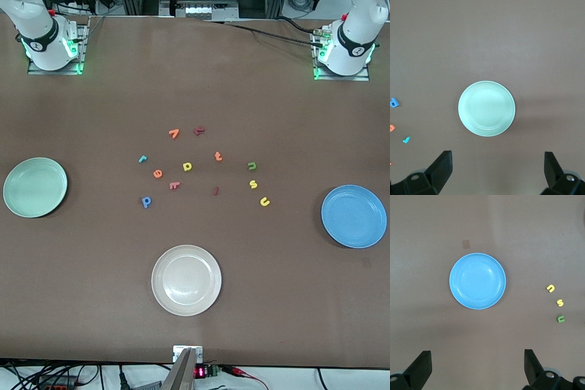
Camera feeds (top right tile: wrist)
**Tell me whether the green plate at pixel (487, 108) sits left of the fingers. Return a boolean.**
True

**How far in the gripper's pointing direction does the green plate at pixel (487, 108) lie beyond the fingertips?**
0.403 m.

